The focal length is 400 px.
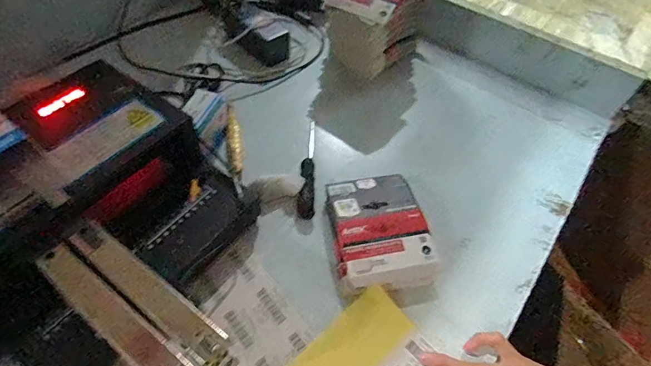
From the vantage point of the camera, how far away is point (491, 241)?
1.624 ft

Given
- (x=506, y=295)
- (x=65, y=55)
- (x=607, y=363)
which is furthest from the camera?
(x=65, y=55)

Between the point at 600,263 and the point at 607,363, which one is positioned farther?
the point at 600,263

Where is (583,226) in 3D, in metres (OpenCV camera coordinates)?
(0.620, 0.105, 0.965)

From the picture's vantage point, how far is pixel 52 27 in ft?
2.024

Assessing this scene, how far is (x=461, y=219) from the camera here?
0.511 meters

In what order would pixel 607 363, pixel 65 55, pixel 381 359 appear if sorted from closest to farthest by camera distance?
pixel 381 359 → pixel 607 363 → pixel 65 55

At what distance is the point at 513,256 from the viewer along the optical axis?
0.484 m

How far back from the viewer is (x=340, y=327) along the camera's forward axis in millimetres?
419

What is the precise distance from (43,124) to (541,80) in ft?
2.319

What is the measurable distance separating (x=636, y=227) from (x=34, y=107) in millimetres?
1102

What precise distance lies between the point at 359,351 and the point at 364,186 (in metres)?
0.190

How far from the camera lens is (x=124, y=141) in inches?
16.00

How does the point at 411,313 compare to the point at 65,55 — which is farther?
the point at 65,55

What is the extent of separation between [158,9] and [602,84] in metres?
0.743

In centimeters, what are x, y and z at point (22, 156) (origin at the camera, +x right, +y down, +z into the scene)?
(-26.8, -2.4, 35.6)

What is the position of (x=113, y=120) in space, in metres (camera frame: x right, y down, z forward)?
(-0.224, -0.066, 0.426)

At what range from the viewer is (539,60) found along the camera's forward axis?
0.655 meters

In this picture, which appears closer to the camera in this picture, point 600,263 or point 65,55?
point 65,55

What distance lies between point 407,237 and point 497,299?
0.122m

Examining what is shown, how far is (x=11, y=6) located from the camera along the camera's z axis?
579 mm

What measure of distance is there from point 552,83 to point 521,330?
398mm

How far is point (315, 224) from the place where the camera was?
494mm
